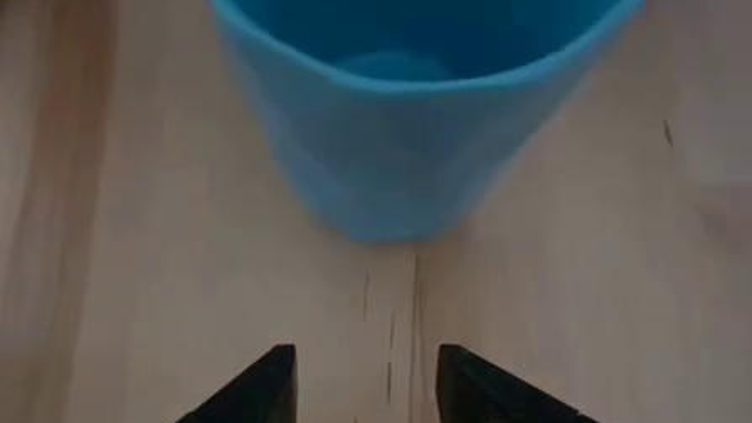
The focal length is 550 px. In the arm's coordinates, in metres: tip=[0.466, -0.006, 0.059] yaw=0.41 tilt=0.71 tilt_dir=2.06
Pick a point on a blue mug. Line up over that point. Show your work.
Blue mug: at (411, 66)
Spot straight below the gripper: (374, 413)
Gap right in the image ≈ 0.015 m
Gap up in the image ≈ 0.115 m
Image right, in the arm's axes = (cos(yaw), sin(yaw)) = (cos(0.41), sin(0.41)) = (0.917, 0.399)
Image up, in the arm's axes = (-sin(yaw), cos(yaw)) = (-0.399, 0.917)
Move = gap right × image right + gap up × image up = 0.015 × (0.917, 0.399) + 0.115 × (-0.399, 0.917) = (-0.032, 0.111) m
New position = tip + move = (0.466, -0.006) + (-0.032, 0.111) = (0.434, 0.105) m
Length of the move = √((-0.032)² + 0.111²) = 0.116 m
Lined up already (within 0.02 m)? 0.116 ≥ 0.02, so no
